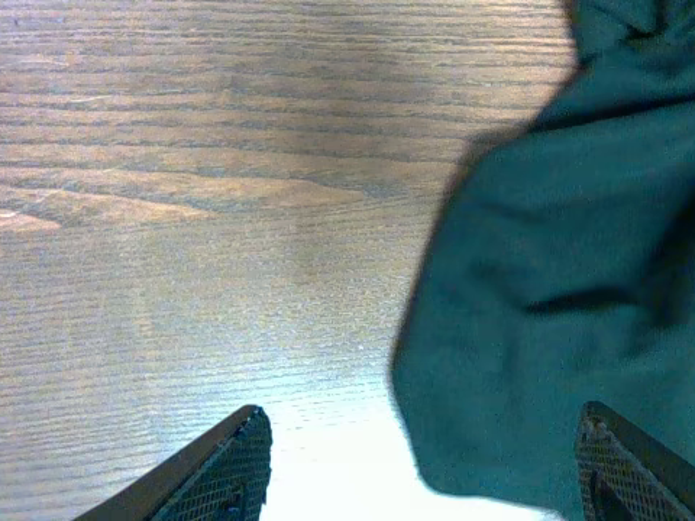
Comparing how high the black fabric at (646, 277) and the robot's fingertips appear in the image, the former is higher.
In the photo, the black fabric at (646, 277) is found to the right of the gripper.
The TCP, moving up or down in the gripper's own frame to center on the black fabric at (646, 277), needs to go 6.2cm down.
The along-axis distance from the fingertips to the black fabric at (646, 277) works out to 18.2cm.
